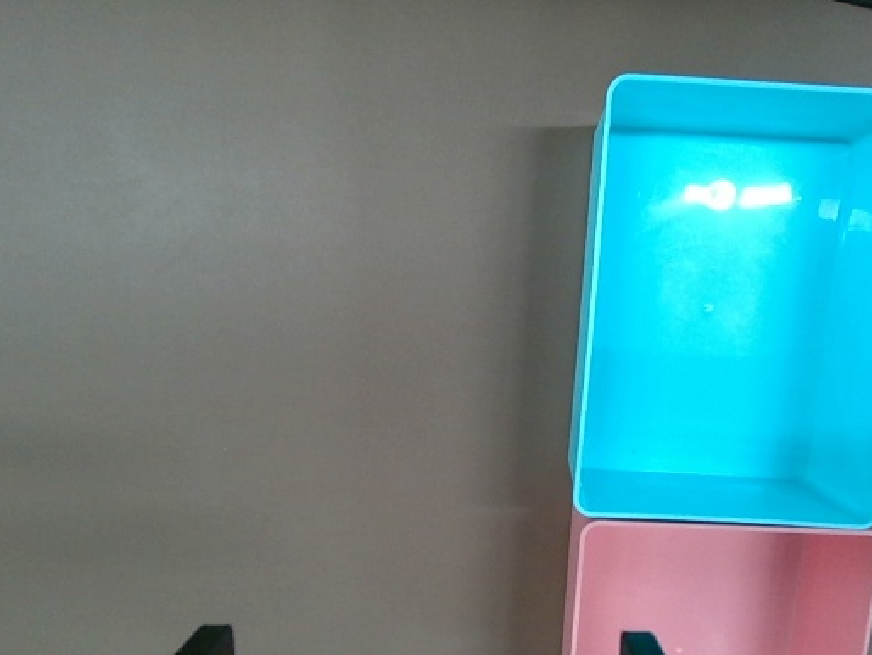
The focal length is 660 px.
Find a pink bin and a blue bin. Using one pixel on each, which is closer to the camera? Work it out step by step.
Pink bin: pixel (760, 613), depth ≈ 62.2 cm
Blue bin: pixel (760, 211), depth ≈ 56.3 cm
Compare the depths: 56.3 < 62.2
Answer: blue bin
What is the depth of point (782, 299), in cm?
57.5
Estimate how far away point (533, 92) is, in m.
0.55
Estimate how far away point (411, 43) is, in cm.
53.9
